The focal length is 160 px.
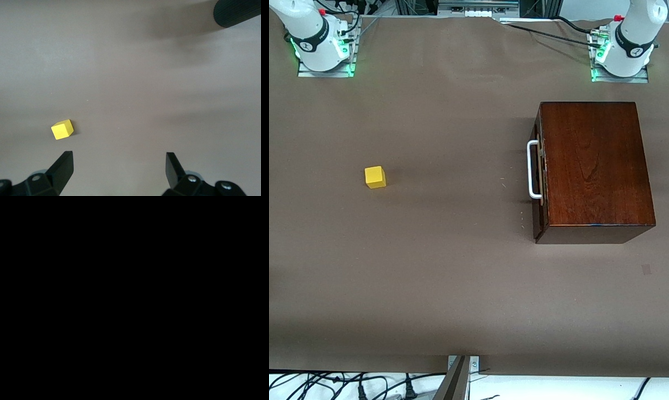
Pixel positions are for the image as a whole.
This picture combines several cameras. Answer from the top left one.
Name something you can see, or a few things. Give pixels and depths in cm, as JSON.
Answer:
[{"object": "block", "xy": [62, 129], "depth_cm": 52.8}]

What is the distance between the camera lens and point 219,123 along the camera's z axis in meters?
0.58

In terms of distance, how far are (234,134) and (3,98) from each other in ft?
2.81

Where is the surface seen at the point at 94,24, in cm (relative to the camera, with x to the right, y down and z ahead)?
(-12.3, -24.5, 51.4)

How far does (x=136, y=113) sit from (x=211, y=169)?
37.0cm

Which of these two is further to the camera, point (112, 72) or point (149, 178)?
point (149, 178)

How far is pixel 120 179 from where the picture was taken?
62.7 cm

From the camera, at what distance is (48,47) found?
529 mm

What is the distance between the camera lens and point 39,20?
0.51 m

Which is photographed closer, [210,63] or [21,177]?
[210,63]

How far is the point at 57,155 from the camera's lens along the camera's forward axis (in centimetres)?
60.9

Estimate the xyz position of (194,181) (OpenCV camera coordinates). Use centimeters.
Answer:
(4.0, 5.3, 10.0)

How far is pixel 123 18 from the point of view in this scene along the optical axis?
1.673 ft

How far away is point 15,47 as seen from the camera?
0.53m

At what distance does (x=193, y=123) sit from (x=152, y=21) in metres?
0.38

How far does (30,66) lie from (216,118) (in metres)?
0.69

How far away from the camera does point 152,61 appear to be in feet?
1.76
